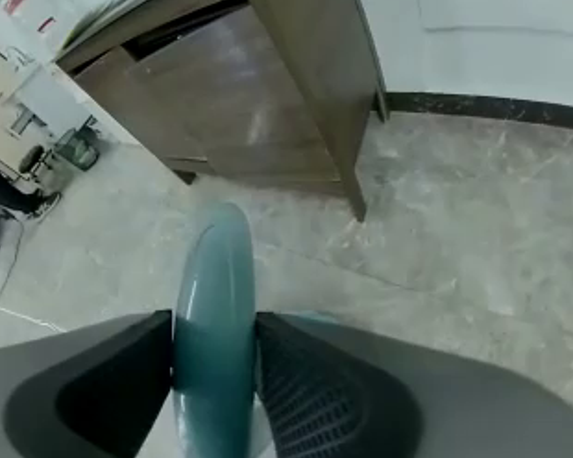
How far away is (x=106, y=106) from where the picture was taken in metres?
0.758

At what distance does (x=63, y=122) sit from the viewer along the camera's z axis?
1.525 m

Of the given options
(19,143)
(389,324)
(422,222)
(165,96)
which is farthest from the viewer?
(19,143)

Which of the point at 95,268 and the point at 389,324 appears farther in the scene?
the point at 95,268

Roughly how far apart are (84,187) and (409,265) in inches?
77.16

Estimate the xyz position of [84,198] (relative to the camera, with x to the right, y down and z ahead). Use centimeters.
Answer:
(-133.4, -16.9, 152.5)

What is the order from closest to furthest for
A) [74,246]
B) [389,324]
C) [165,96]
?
[165,96] < [389,324] < [74,246]

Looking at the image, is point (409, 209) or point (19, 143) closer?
point (409, 209)

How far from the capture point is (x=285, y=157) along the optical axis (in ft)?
2.210

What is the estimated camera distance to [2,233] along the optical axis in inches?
71.39

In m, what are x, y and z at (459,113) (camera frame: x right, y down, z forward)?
(0.631, -0.377, 0.908)

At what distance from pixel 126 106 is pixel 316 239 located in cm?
74.4

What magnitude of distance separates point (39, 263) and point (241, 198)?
1487mm

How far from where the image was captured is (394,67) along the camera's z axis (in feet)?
2.757

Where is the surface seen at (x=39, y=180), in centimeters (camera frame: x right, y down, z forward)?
(-241.5, -41.5, 202.9)

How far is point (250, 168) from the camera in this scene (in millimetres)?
773

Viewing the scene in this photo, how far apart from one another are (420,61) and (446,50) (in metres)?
0.091

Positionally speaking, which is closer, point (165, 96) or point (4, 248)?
point (165, 96)

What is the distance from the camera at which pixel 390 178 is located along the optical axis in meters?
0.912

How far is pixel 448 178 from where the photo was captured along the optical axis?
847mm

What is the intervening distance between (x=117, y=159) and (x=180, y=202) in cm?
83.9

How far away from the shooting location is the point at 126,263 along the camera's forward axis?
1.124 m

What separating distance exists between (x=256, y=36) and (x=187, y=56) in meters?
0.154
